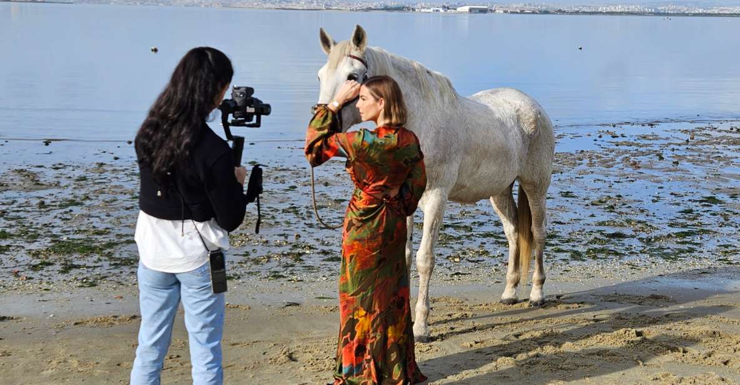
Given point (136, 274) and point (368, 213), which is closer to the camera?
point (368, 213)

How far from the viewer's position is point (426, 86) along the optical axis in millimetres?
6332

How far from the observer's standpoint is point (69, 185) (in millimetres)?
11469

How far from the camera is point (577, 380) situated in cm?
553

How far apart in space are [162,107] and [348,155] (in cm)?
110

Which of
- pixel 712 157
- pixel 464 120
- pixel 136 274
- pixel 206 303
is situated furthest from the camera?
pixel 712 157

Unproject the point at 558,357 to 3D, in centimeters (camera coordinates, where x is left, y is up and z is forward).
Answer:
(-142, -124, 595)

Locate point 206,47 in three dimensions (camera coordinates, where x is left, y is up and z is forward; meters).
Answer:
(0.83, 0.74, 4.02)

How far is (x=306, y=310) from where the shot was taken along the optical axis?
698 centimetres

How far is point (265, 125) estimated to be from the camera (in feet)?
61.5

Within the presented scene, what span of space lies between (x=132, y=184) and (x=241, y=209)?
8381mm

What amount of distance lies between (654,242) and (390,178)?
6.26m

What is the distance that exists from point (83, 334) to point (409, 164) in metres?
3.28

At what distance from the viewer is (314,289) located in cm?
765

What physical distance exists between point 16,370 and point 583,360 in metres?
4.06

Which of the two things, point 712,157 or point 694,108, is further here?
point 694,108

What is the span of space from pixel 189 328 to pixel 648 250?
6876mm

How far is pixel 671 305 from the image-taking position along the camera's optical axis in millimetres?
7488

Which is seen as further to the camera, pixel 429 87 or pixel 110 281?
pixel 110 281

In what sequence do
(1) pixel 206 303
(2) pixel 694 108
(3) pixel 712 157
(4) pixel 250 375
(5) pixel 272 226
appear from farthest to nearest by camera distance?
(2) pixel 694 108 → (3) pixel 712 157 → (5) pixel 272 226 → (4) pixel 250 375 → (1) pixel 206 303

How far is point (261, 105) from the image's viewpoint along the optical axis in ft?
14.3

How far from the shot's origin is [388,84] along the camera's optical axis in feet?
14.8

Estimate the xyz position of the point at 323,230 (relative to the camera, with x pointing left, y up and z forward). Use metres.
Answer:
(0.57, -0.47, 9.66)
